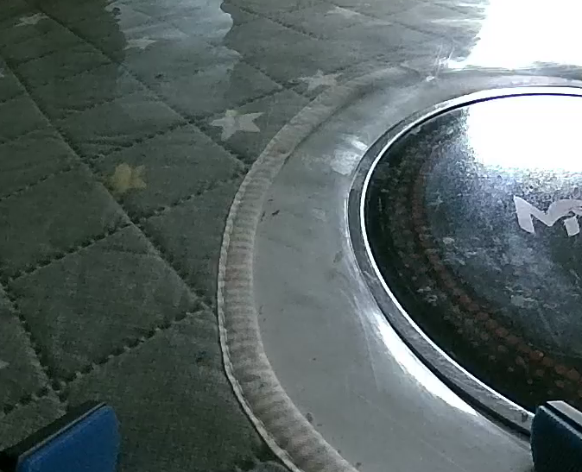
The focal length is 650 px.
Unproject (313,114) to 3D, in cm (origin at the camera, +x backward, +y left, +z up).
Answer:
(-29.7, -1.0, 5.7)

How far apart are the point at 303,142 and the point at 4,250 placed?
0.132 metres

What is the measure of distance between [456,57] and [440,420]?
24.9 centimetres

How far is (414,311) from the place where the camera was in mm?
197

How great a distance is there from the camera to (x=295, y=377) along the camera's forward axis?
0.176m

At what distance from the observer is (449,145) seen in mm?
274

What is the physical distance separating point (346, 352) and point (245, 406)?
0.035m

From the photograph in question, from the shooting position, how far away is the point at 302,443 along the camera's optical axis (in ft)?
0.518

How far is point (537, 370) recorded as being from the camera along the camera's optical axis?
175 mm

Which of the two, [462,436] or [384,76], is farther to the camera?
[384,76]

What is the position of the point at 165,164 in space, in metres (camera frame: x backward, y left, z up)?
(-0.270, 0.053, 0.030)

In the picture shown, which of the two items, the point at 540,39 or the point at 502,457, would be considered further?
the point at 540,39

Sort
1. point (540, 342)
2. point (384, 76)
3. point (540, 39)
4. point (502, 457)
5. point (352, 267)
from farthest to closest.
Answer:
point (540, 39) → point (384, 76) → point (352, 267) → point (540, 342) → point (502, 457)

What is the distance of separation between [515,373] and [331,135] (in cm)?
14.4

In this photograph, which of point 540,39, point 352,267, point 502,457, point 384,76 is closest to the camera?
point 502,457

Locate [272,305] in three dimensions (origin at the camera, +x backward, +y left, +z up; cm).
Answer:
(-19.9, 0.6, -2.2)

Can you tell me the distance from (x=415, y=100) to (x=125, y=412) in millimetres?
210

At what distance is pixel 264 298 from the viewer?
0.202 meters

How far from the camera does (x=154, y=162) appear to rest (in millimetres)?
272

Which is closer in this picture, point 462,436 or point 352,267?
point 462,436

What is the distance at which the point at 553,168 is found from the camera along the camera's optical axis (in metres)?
0.258

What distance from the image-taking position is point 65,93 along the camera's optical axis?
1.119 feet

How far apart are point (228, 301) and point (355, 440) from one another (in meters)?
0.063
